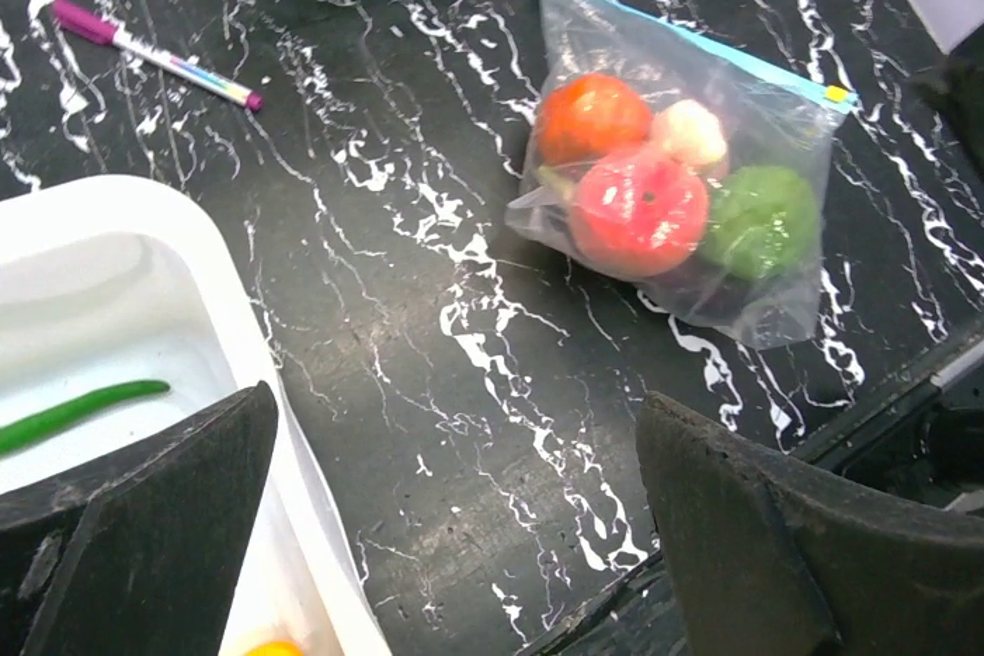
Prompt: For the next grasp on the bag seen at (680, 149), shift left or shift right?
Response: That's right.

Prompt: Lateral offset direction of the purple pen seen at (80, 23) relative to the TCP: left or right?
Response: Left, that's it.

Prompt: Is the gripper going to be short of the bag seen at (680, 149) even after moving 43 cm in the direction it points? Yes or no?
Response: no

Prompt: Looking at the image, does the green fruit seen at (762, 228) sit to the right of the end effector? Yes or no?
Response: yes

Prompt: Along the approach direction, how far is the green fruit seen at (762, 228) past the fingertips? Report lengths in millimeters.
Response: It's 207 mm.

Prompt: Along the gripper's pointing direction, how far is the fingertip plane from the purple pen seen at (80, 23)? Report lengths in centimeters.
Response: Roughly 31.6 cm ahead of the tips.

